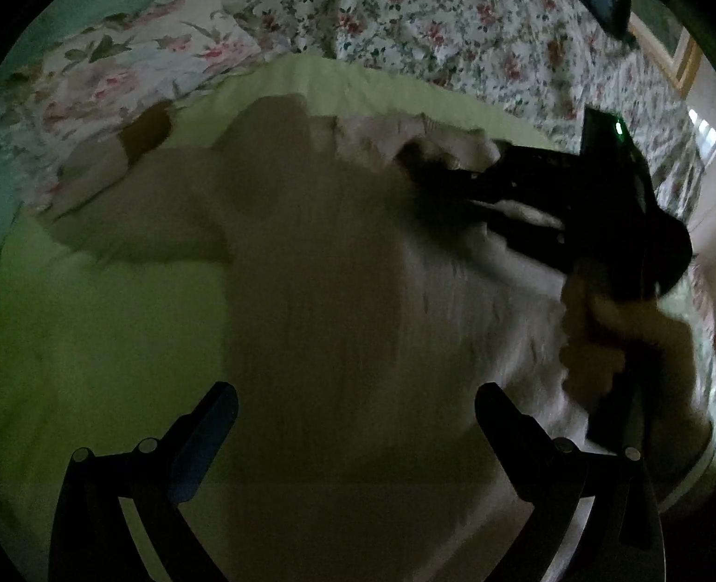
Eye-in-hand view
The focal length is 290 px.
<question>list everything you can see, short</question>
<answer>beige sweater, green sheet, floral fabric, black gripper device, hand, dark gripper jaws, part of a frame</answer>
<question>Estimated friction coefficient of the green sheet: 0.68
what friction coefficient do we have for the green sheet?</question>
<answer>The green sheet's estimated friction coefficient is 0.68.</answer>
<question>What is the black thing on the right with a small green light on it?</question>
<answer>It's a hand-held gripper device that someone is gripping.</answer>
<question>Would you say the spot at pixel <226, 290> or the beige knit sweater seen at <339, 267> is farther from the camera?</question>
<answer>The beige knit sweater seen at <339, 267>.</answer>
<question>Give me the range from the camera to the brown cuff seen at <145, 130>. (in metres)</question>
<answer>0.203 m.</answer>
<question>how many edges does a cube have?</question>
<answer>12 edges</answer>
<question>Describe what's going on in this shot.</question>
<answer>A beige garment is laid out on a green sheet, with floral fabric behind it. A person's hand on the right holds a black gripper device over the garment's upper right side. The scene is dim, and another gripper's dark jaws show at the bottom.</answer>
